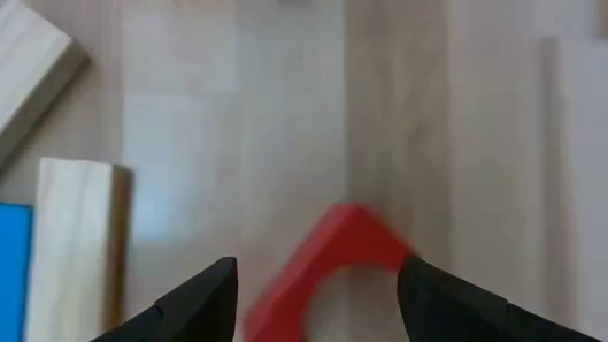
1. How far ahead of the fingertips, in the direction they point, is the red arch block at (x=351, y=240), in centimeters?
about 2.5 centimeters
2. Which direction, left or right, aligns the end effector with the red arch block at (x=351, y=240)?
right
